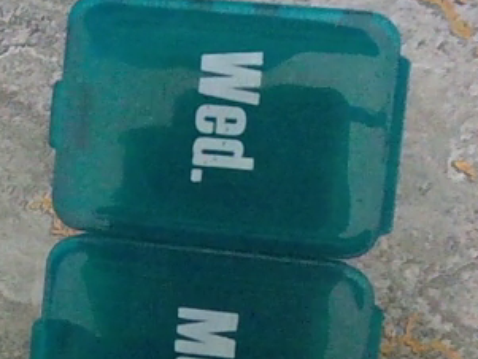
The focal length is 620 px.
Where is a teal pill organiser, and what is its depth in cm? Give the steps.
Location: (219, 123)
Edges: (52, 108), (400, 139)
Span in the image = √((400 − 52)² + (139 − 108)²) = 349 px
Physical span ≈ 4.0 cm
Distance = focal length × physical span ÷ span in the image = 620 × 4.0 ÷ 349 = 7.1 cm
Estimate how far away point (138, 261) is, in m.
0.072
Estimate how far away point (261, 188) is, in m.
0.070
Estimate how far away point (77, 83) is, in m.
0.072
